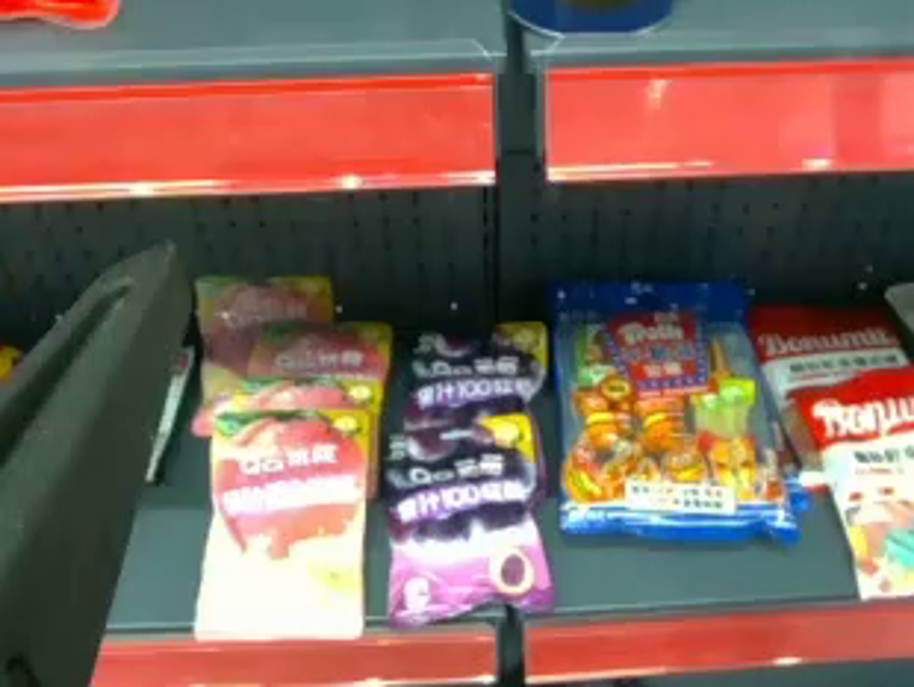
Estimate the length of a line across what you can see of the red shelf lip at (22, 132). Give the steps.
Real span ≈ 4.0 cm
Endpoints: (21, 90), (24, 199)
Span in the image = √((24 - 21)² + (199 - 90)²) = 109 px
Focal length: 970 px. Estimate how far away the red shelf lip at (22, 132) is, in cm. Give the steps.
Depth = focal length × real span / span in the image = 970 × 4.0 / 109 = 35.6 cm
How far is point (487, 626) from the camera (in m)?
0.628
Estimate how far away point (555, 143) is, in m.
0.345
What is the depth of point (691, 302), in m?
0.782
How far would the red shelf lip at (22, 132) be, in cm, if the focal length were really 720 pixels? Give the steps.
Depth = focal length × real span / span in the image = 720 × 4.0 / 109 = 26.4 cm
